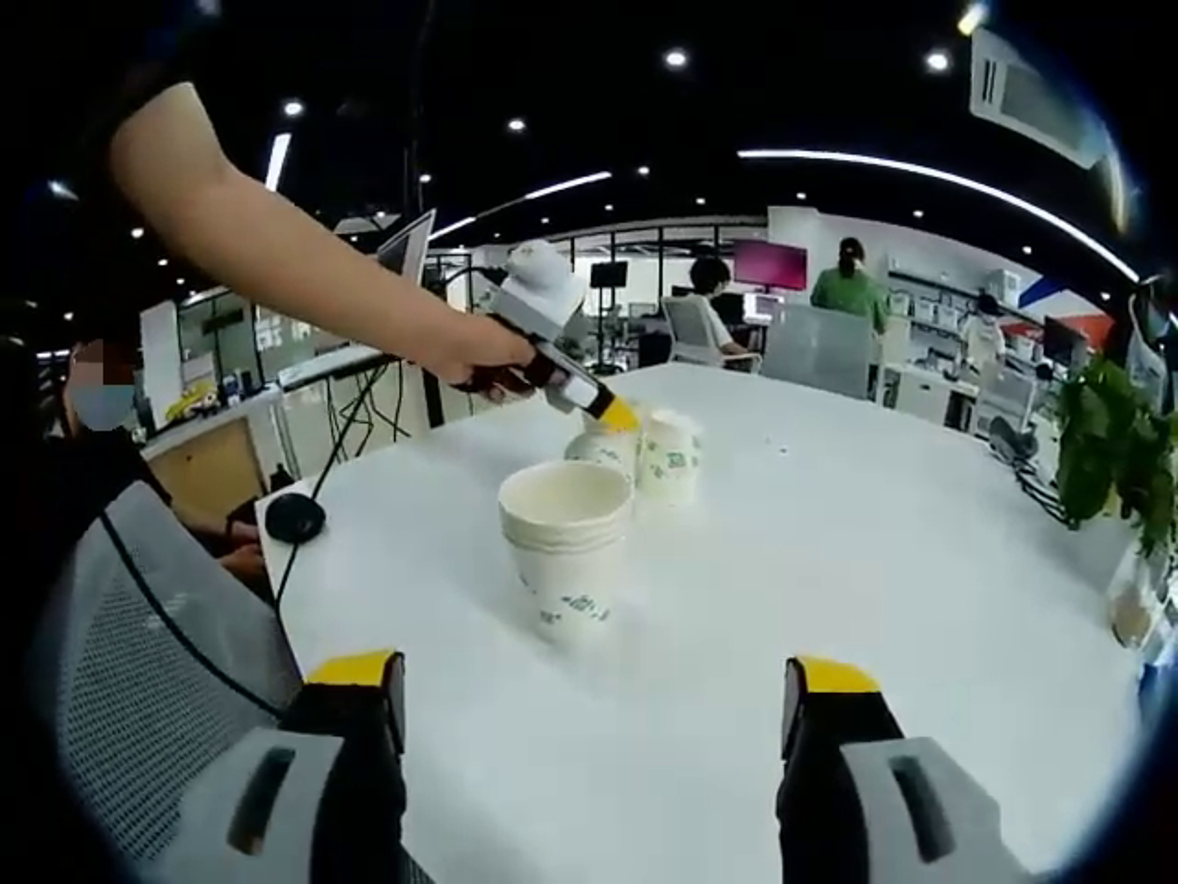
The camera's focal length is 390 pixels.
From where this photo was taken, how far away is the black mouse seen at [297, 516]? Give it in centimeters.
33.4
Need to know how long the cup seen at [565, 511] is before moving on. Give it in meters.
0.113
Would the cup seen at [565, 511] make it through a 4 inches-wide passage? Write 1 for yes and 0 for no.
1
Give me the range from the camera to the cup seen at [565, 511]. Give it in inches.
9.4
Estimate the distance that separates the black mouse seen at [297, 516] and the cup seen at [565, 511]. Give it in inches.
12.6
